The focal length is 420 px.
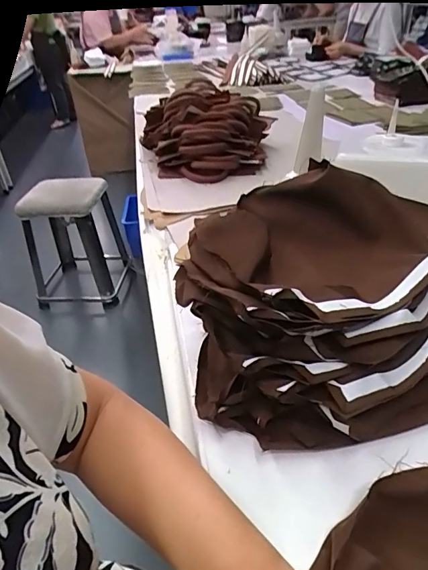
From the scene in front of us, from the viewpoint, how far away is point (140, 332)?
1954 millimetres

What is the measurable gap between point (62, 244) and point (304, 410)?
1.93 meters

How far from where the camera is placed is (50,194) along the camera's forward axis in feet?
5.74

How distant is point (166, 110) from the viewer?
3.517ft

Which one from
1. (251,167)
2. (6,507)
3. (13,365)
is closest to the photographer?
(6,507)

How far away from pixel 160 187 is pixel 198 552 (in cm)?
83.0

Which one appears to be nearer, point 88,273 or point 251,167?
point 251,167

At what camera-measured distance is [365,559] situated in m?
0.31

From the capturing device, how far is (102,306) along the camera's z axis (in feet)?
6.35

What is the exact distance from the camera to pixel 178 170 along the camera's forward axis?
1.04m

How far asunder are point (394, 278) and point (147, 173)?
750 millimetres

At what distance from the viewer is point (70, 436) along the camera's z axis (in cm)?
35.7

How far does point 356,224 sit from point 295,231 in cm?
7.7

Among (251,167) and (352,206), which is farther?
(251,167)

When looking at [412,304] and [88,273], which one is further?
[88,273]

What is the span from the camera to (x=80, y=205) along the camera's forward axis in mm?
1702

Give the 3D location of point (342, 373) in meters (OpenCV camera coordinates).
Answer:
(0.114, 0.079, 0.374)

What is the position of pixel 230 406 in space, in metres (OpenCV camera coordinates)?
(0.016, 0.117, 0.403)

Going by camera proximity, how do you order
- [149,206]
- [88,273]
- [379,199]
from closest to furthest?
[379,199] → [149,206] → [88,273]

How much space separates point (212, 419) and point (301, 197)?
0.991 feet

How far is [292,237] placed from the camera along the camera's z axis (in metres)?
0.56

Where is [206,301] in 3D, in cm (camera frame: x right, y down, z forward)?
(-0.8, 1.7, 44.0)

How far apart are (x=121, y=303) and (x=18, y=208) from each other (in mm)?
632
